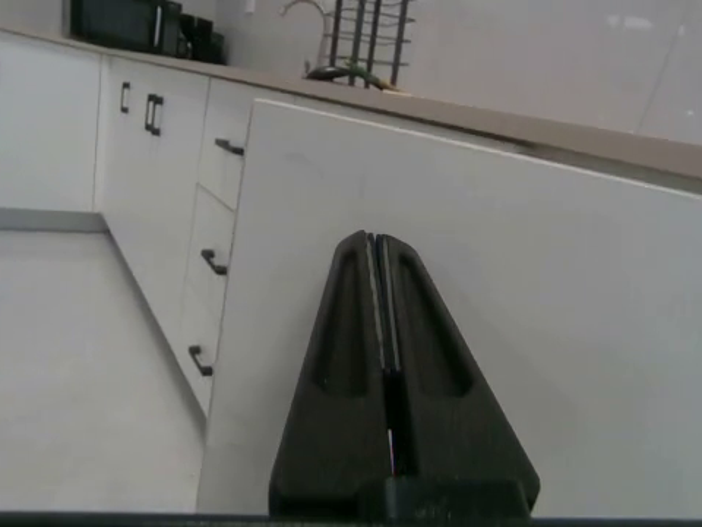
From where the picture was taken, point 148,125 is about 4.5 feet away.
Out of point 177,163 and point 85,164, closest to the camera is point 177,163.
The distance between the camera and point 177,224 comes out to 3.9 feet.
Point 177,224 lies at a distance from point 8,111 of about 3.6 feet.
Measured point to point, point 85,164 and point 148,125 are 2.4 feet apart.
As the crow flies, point 193,400 to point 2,314 is 2.4 feet.
